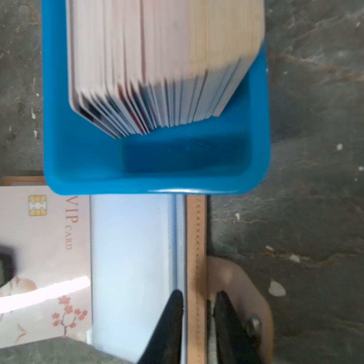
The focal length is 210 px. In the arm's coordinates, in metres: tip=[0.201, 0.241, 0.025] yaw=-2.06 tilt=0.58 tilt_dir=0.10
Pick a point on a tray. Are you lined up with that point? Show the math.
Tray: pixel (157, 185)
Spot straight below the gripper: (210, 288)
Error right in the image ≈ -0.009 m
Error up in the image ≈ 0.049 m
Image right, in the arm's axes = (cos(yaw), sin(yaw)) = (cos(-2.06), sin(-2.06)) = (-0.470, -0.883)
Image up, in the arm's axes = (-sin(yaw), cos(yaw)) = (0.883, -0.470)
Move = error right × image right + error up × image up = -0.009 × (-0.470, -0.883) + 0.049 × (0.883, -0.470) = (0.047, -0.015) m
Target = tip + move = (0.201, 0.241) + (0.047, -0.015) = (0.248, 0.226) m
Distance to move = √(0.047² + (-0.015)²) = 0.049 m
Lined up (within 0.02 m)? 0.049 ≥ 0.02, so no
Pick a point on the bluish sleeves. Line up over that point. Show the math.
Bluish sleeves: pixel (134, 270)
Spot straight below the gripper: (210, 288)
Error right in the image ≈ -0.048 m
Error up in the image ≈ 0.003 m
Image right, in the arm's axes = (cos(yaw), sin(yaw)) = (cos(-2.06), sin(-2.06)) = (-0.470, -0.883)
Image up, in the arm's axes = (-sin(yaw), cos(yaw)) = (0.883, -0.470)
Move = error right × image right + error up × image up = -0.048 × (-0.470, -0.883) + 0.003 × (0.883, -0.470) = (0.025, 0.041) m
Target = tip + move = (0.201, 0.241) + (0.025, 0.041) = (0.226, 0.282) m
Distance to move = √(0.025² + 0.041²) = 0.048 m
Lined up before the move (within 0.02 m)? 0.048 ≥ 0.02, so no
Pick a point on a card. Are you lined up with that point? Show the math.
Card: pixel (45, 253)
Spot straight below the gripper: (210, 288)
Error right in the image ≈ -0.098 m
Error up in the image ≈ 0.011 m
Image right, in the arm's axes = (cos(yaw), sin(yaw)) = (cos(-2.06), sin(-2.06)) = (-0.470, -0.883)
Image up, in the arm's axes = (-sin(yaw), cos(yaw)) = (0.883, -0.470)
Move = error right × image right + error up × image up = -0.098 × (-0.470, -0.883) + 0.011 × (0.883, -0.470) = (0.056, 0.081) m
Target = tip + move = (0.201, 0.241) + (0.056, 0.081) = (0.257, 0.322) m
Distance to move = √(0.056² + 0.081²) = 0.098 m
Lined up (within 0.02 m)? 0.098 ≥ 0.02, so no
